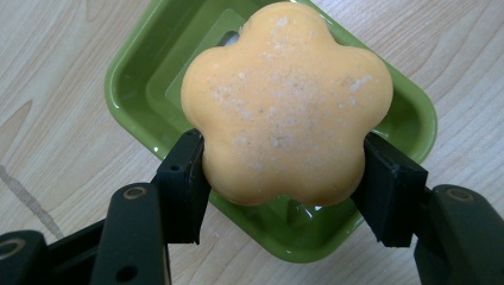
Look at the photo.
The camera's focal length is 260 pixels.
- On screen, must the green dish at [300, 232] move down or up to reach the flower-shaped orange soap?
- up
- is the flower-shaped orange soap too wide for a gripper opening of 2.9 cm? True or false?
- true
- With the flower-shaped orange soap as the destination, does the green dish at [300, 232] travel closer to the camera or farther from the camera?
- closer
